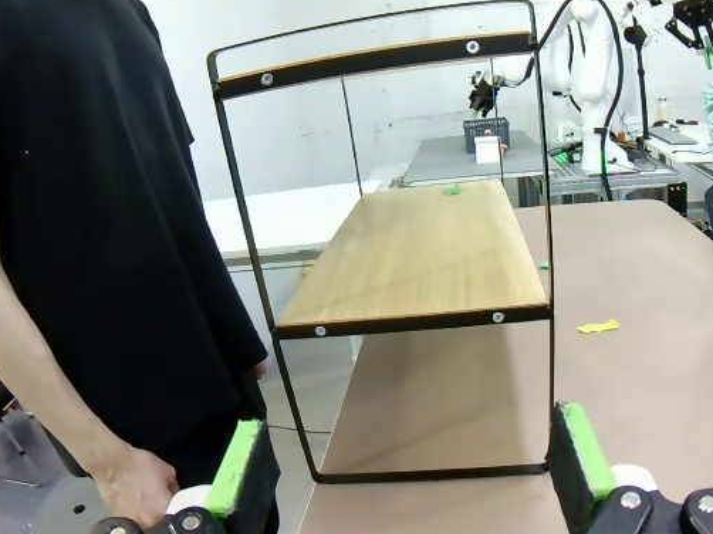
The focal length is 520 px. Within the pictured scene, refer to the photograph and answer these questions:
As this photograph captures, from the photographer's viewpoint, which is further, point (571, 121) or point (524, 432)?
point (571, 121)

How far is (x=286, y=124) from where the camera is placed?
127.76 inches

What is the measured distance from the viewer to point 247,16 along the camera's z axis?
278.5cm

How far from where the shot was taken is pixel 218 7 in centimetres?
245.6

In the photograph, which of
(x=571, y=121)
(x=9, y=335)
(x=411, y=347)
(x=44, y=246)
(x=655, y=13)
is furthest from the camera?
(x=655, y=13)

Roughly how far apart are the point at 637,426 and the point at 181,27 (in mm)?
2380

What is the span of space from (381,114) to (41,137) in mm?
3254

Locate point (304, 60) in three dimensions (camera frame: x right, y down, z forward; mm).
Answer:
(-33, -128, 301)

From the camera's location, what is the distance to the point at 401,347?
628 mm

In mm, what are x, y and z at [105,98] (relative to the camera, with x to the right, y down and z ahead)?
(-247, -165, 447)

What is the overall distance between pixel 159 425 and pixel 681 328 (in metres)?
0.61

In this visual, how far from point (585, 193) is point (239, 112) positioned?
184.5cm

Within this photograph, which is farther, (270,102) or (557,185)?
(270,102)

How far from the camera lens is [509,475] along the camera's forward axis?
0.40 m

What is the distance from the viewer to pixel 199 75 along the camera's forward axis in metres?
2.29

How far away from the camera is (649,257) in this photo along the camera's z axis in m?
0.74

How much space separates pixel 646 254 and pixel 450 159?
1.52 metres

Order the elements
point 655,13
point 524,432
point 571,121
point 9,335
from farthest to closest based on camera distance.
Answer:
point 655,13, point 571,121, point 524,432, point 9,335

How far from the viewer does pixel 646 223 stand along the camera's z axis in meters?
0.89

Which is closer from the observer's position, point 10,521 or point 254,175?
point 10,521

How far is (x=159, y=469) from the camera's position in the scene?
0.48 m

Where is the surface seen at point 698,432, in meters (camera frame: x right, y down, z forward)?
(0.312, 0.152, 0.381)

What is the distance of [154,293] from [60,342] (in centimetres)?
10.9
